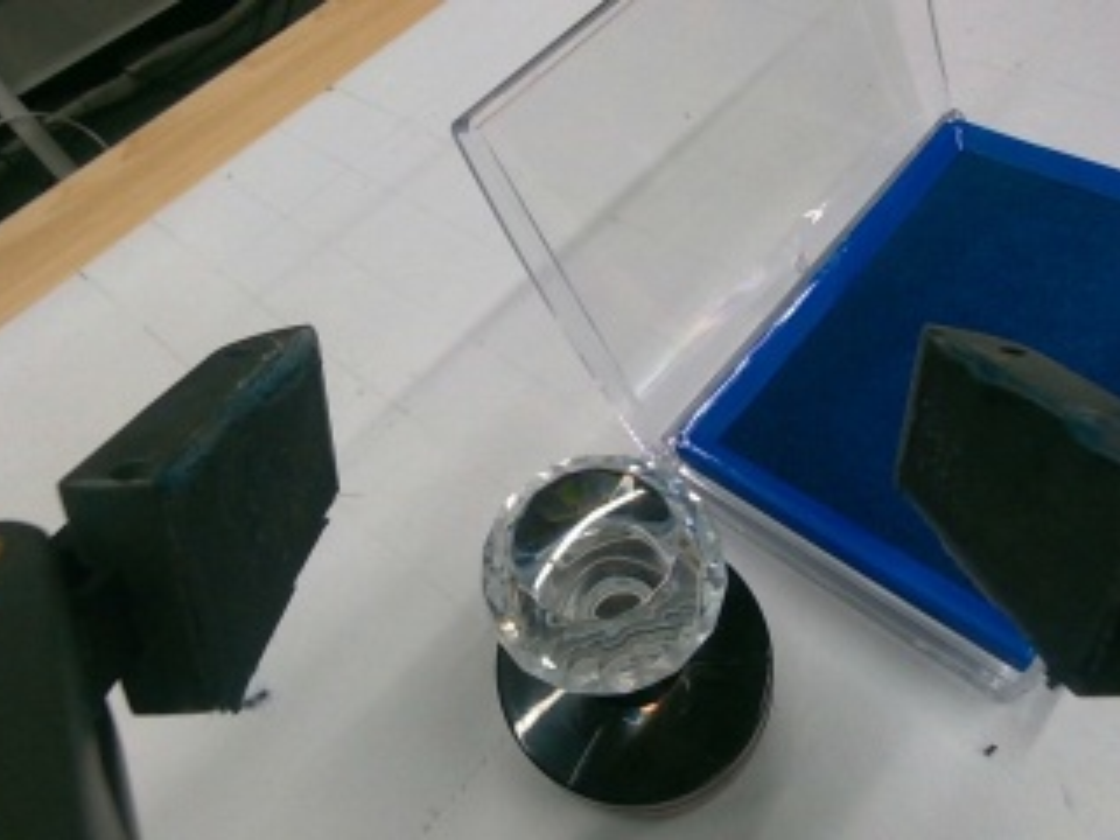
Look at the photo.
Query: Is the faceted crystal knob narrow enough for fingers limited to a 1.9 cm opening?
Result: Nope.
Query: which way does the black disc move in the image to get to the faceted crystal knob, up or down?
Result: Up.
